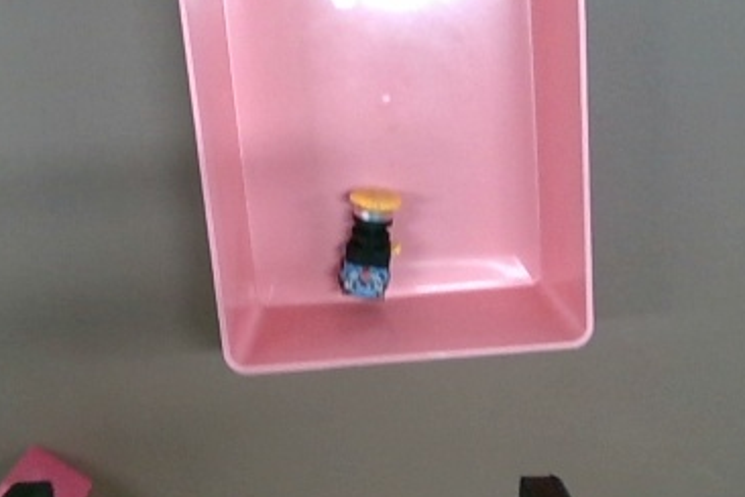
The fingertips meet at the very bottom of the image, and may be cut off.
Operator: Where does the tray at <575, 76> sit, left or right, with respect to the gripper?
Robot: right
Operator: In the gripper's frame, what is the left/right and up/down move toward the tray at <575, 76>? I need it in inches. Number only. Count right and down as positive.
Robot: 6.2, -3.9
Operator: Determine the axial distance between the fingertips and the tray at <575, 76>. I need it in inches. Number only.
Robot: 13.2
